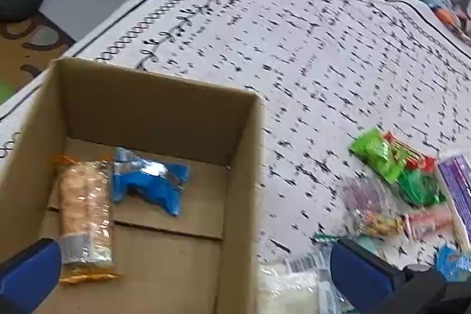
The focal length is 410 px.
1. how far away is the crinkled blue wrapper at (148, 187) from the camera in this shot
Approximately 309 mm
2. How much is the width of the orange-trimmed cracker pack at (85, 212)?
Approximately 37 mm
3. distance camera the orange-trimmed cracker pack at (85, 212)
Approximately 287 mm
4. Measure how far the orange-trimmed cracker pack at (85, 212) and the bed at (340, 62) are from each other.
Approximately 355 mm
